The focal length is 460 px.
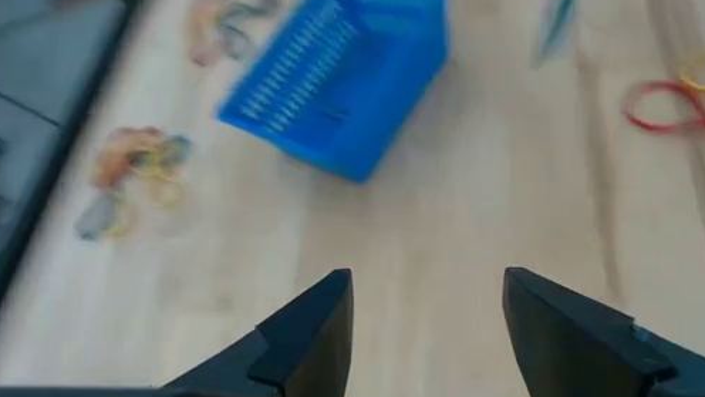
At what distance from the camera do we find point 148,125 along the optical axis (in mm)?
468

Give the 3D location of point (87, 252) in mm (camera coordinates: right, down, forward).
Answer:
(-229, 47, 412)

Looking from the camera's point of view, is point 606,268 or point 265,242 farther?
point 265,242

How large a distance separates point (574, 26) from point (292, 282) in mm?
256

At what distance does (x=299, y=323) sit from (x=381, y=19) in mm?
318

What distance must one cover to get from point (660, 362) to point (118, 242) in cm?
41.7

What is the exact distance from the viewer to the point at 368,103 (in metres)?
0.29

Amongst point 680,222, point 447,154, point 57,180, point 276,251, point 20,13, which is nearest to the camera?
point 680,222

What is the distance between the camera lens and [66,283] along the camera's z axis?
1.323 ft

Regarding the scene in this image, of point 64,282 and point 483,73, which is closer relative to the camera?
point 483,73

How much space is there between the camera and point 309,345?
2.73 inches

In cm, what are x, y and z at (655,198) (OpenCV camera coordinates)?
(15.9, 0.0, 23.0)

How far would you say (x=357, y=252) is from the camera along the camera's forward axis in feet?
0.96

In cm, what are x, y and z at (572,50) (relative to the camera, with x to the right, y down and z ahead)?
(14.5, -9.8, 29.8)

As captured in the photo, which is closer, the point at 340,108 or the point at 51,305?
the point at 340,108

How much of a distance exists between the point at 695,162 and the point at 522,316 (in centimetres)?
20.6

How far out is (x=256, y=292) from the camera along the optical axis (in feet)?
1.02

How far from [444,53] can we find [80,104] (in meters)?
0.41

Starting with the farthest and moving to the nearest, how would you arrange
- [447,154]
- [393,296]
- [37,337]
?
[37,337], [447,154], [393,296]

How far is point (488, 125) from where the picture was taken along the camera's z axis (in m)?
0.30

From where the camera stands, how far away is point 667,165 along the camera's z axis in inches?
9.27

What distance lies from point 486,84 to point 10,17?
411.9cm

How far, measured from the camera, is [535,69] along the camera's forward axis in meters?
0.30
